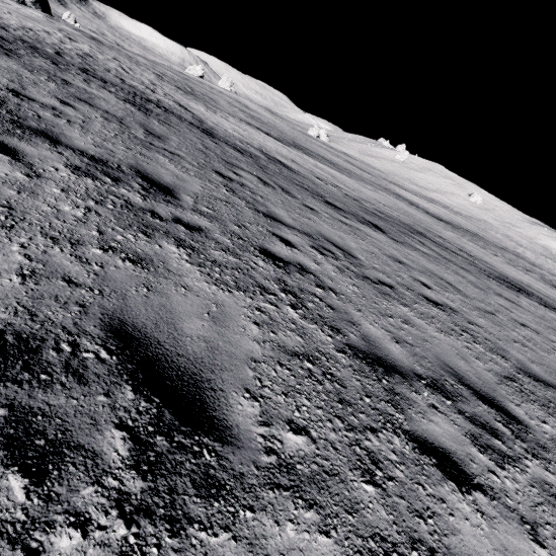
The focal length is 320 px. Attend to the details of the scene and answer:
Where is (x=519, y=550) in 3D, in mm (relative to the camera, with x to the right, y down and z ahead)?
(1732, 1947, 2351)

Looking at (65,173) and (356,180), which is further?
(356,180)

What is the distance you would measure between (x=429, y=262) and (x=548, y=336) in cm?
383

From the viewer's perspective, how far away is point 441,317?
632cm

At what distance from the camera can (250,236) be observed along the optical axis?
533 cm

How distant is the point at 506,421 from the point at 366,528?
9.94 feet

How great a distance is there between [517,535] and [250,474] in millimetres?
2188

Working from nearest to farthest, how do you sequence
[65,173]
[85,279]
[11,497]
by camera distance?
1. [11,497]
2. [85,279]
3. [65,173]

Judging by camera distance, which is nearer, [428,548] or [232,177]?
[428,548]

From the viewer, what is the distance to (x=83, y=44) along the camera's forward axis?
883 inches

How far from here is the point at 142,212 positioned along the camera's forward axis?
4209 mm

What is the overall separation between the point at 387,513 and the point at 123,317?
2.25 meters

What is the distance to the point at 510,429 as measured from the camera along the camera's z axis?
3.82 m

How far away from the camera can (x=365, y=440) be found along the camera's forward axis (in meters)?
2.57

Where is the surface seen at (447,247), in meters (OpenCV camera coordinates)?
(8.83, -1.61, 16.54)

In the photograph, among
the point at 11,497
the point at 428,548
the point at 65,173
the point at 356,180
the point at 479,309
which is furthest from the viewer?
the point at 356,180

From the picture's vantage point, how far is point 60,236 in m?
2.98

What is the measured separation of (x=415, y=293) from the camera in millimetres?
6993

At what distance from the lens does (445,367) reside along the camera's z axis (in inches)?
176

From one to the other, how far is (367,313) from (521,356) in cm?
406

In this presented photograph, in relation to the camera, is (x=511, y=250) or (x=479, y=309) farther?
(x=511, y=250)

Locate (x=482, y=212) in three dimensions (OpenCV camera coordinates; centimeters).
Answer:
(4885, -1579, 7509)

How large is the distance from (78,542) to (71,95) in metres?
9.64
